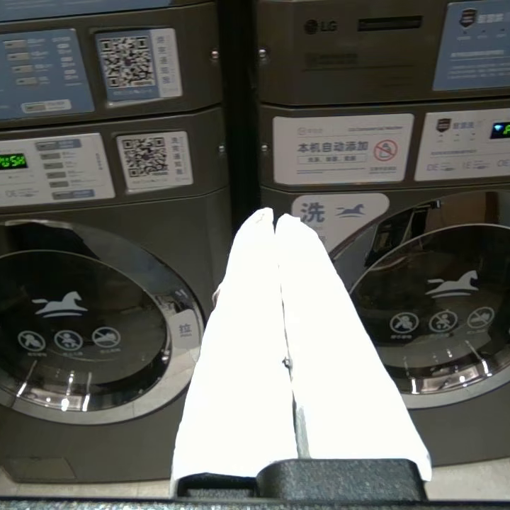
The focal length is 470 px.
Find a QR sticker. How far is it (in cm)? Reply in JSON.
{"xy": [126, 52], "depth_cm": 59.3}
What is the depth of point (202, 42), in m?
0.604
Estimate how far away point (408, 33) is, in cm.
57.4
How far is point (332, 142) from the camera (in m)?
0.668
